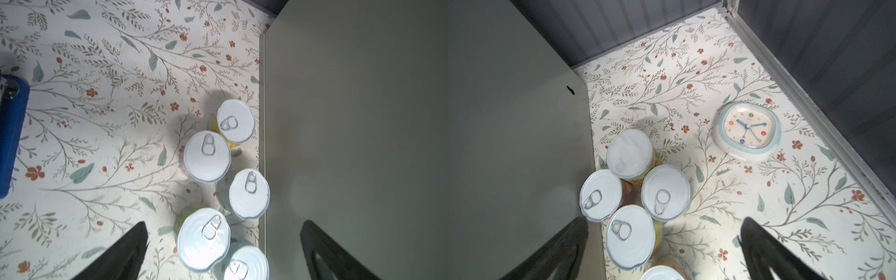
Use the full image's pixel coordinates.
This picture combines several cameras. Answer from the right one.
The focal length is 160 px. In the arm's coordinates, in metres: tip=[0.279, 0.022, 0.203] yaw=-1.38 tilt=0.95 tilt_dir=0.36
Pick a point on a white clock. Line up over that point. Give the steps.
White clock: pixel (747, 130)
Going straight down, the gripper lands at: (687, 222)
Gap right in the image ≈ 0.116 m
Gap up in the image ≈ 0.133 m
Image right, in the arm's axes = (cos(yaw), sin(yaw)) = (cos(-1.38), sin(-1.38)) = (0.190, -0.982)
Image up, in the arm's axes = (-sin(yaw), cos(yaw)) = (0.982, 0.190)
Move = gap right × image right + gap up × image up = 0.116 × (0.190, -0.982) + 0.133 × (0.982, 0.190) = (0.153, -0.089) m
Target = tip + move = (0.279, 0.022) + (0.153, -0.089) = (0.432, -0.067) m
Distance to move = √(0.153² + (-0.089)²) = 0.177 m
Already lined up (within 0.02 m)? 0.177 ≥ 0.02, so no
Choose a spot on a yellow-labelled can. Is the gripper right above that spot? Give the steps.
Yellow-labelled can: pixel (630, 236)
Going straight down, the gripper lands at: (687, 222)
Gap right in the image ≈ -0.075 m
Gap up in the image ≈ -0.016 m
Image right, in the arm's axes = (cos(yaw), sin(yaw)) = (cos(-1.38), sin(-1.38)) = (0.190, -0.982)
Image up, in the arm's axes = (-sin(yaw), cos(yaw)) = (0.982, 0.190)
Move = gap right × image right + gap up × image up = -0.075 × (0.190, -0.982) + (-0.016) × (0.982, 0.190) = (-0.030, 0.071) m
Target = tip + move = (0.279, 0.022) + (-0.030, 0.071) = (0.249, 0.093) m
Distance to move = √((-0.030)² + 0.071²) = 0.077 m
Lined up (within 0.02 m)? 0.077 ≥ 0.02, so no
